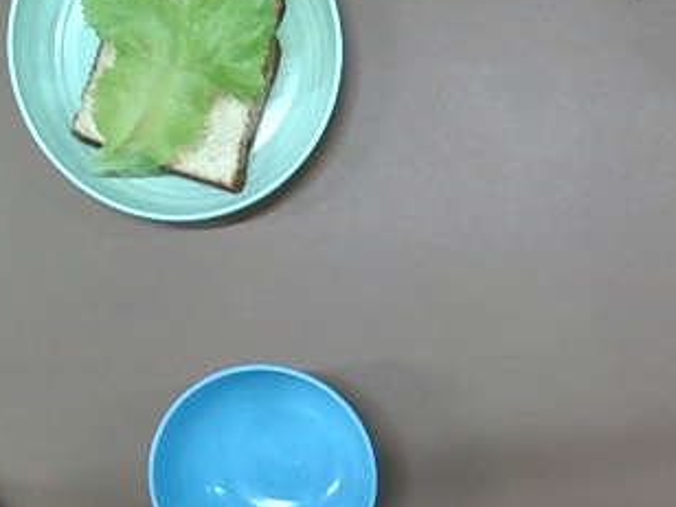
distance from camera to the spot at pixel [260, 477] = 53.8 centimeters
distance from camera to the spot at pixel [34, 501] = 58.1 centimeters
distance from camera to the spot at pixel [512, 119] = 53.1 centimeters
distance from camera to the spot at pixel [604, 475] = 51.3 centimeters
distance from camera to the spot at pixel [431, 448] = 53.4 centimeters
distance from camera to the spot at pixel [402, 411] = 53.8 centimeters
